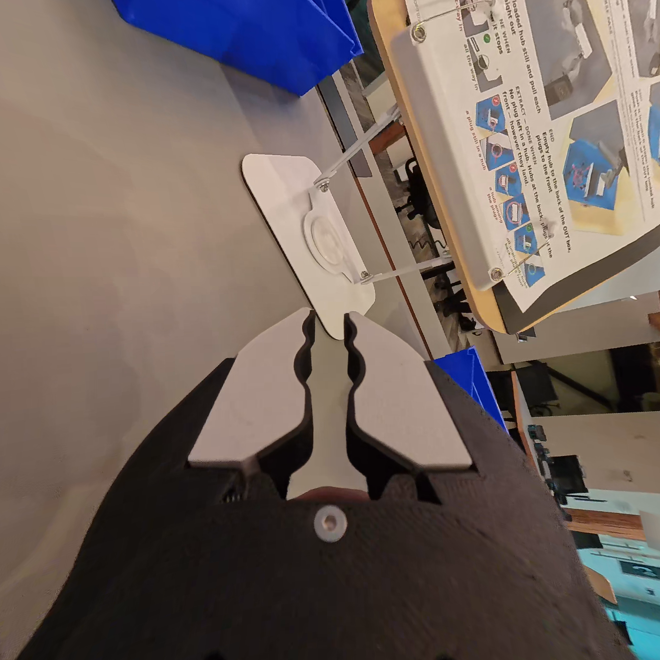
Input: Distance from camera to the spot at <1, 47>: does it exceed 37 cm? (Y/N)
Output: N
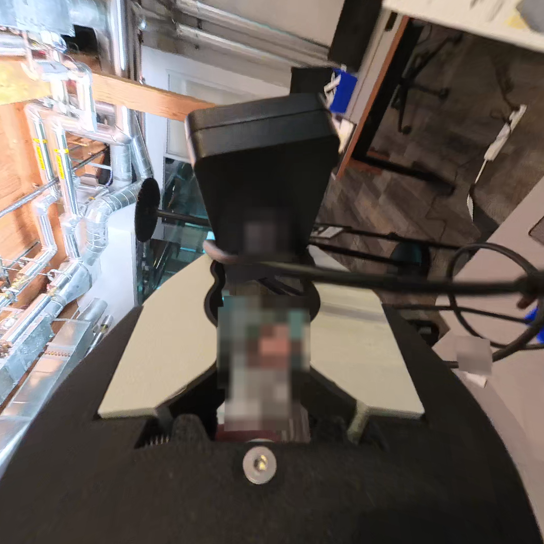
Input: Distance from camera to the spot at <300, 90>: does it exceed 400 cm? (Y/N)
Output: N
